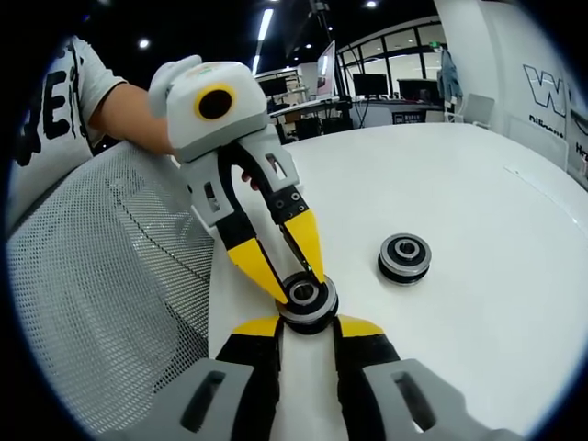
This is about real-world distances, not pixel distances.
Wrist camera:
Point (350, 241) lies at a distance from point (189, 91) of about 18 cm.
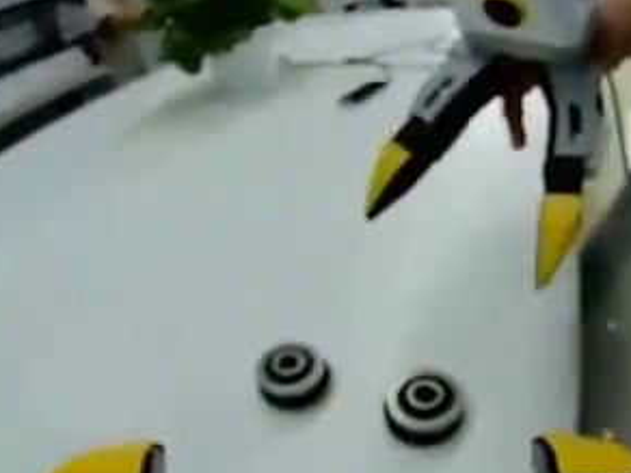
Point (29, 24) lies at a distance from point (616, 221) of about 298 cm.
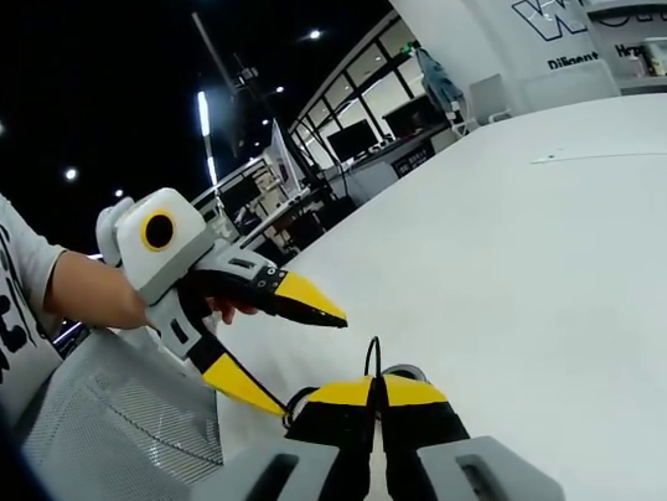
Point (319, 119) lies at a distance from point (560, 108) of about 484 cm.
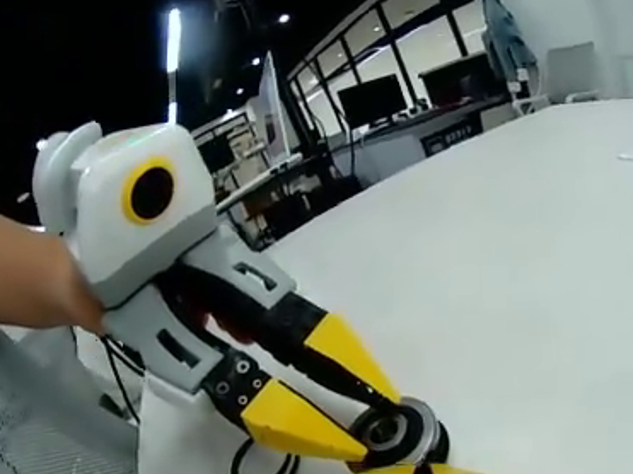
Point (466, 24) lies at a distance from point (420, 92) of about 105 cm.
